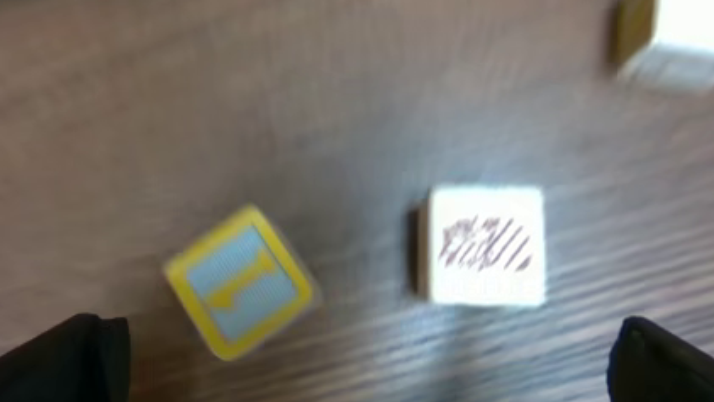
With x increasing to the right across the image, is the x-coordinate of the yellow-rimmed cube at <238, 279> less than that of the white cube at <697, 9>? yes
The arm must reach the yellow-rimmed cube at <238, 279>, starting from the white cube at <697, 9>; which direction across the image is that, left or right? left
